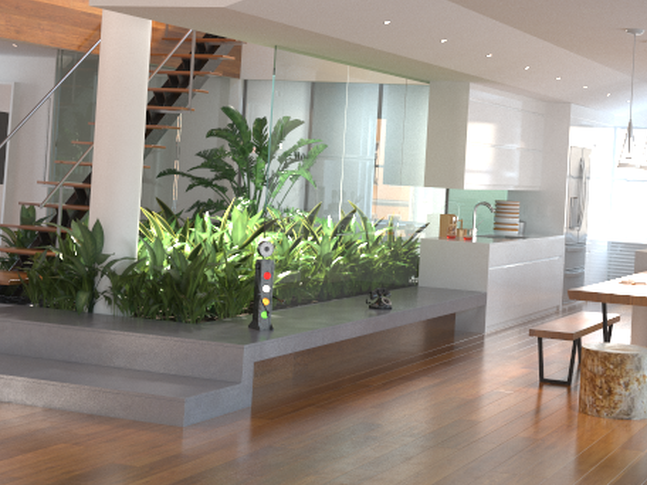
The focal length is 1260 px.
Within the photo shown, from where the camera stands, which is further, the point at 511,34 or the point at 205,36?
the point at 205,36

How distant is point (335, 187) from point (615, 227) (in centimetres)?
708

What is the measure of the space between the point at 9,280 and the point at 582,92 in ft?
21.3

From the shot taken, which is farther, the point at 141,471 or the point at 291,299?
the point at 291,299

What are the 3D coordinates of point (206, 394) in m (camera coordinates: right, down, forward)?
(-0.63, 0.83, 7.14)

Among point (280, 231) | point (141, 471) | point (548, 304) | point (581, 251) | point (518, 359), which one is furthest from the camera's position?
point (581, 251)

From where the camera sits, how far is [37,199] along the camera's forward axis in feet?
42.4

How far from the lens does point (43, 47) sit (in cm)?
1158

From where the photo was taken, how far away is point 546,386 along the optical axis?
28.4 feet

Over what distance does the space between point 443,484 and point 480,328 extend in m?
5.57

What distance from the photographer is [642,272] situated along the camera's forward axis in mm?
10054

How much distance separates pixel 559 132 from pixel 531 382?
209 inches

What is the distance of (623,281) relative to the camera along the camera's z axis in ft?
29.5

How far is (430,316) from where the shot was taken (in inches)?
398

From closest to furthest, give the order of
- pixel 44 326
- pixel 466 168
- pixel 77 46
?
pixel 44 326, pixel 77 46, pixel 466 168

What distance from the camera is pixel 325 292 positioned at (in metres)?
9.95

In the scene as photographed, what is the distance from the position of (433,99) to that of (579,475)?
592 cm

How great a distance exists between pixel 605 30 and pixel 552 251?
4.67m

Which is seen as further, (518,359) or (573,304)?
(573,304)

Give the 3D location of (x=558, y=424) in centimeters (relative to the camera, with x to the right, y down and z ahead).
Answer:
(137, 107, 735)

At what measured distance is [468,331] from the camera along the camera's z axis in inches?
450

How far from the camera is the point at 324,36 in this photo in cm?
808

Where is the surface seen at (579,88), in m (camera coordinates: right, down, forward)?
(2.60, -1.56, 12.59)
